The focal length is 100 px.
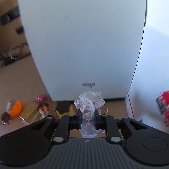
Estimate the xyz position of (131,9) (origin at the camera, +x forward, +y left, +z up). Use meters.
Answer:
(0.110, -0.074, 0.124)

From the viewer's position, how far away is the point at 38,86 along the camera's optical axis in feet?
1.119

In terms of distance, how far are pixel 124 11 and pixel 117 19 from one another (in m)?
0.020

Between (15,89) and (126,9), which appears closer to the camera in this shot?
(126,9)

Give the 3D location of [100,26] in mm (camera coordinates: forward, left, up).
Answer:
(132, -24, 92)

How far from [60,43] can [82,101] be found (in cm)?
9.8

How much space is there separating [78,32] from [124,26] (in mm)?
77

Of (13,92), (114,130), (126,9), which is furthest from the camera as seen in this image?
(13,92)

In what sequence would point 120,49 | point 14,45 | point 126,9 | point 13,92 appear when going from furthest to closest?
point 14,45, point 13,92, point 120,49, point 126,9

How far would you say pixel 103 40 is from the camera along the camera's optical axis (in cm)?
14.9

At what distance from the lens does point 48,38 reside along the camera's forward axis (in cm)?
13.8

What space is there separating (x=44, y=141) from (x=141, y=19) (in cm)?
20.6

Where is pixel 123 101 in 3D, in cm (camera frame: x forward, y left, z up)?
(26.6, -11.5, -5.0)

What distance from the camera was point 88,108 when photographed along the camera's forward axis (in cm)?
11.9

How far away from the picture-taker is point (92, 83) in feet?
0.706

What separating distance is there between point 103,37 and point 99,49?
2.2 cm

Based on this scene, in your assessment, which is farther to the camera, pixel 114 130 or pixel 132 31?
pixel 132 31

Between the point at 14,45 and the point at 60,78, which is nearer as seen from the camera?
the point at 60,78

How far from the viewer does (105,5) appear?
10.8cm

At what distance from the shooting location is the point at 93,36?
144 mm

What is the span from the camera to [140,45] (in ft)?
0.510

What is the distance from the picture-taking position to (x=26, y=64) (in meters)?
0.481

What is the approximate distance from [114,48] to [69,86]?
12.2 centimetres
